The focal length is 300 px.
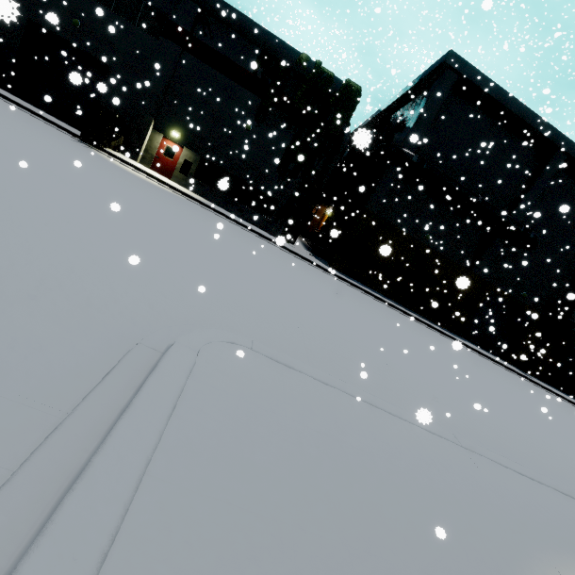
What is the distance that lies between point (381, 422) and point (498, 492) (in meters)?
2.07

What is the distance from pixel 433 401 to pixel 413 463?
4.29m

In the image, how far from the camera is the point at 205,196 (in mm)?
21178

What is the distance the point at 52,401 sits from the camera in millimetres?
2647

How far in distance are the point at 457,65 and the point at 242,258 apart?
17518 millimetres

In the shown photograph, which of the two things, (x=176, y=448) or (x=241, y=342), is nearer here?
(x=176, y=448)

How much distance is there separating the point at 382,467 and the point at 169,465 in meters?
2.64

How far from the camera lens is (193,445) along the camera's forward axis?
8.67 ft

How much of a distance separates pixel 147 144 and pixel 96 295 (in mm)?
19481

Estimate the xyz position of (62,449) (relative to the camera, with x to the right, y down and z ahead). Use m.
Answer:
(-1.68, 1.21, 2.26)

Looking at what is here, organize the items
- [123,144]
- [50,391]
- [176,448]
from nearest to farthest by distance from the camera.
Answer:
[176,448]
[50,391]
[123,144]

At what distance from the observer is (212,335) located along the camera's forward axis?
177 inches

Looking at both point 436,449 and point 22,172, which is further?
point 22,172

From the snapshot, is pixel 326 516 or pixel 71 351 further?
pixel 71 351

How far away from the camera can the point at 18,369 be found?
2752 mm

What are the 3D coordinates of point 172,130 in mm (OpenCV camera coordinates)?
(-7557, -10353, 19931)

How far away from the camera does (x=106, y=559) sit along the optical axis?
5.53ft

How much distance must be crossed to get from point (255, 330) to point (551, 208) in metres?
27.7

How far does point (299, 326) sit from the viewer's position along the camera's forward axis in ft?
25.6

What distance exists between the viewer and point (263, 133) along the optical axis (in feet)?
66.5

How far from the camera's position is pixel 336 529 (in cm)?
261

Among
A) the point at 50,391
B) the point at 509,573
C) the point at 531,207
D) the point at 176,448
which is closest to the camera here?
the point at 176,448

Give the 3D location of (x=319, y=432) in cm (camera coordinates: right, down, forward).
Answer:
(39, 178, 371)
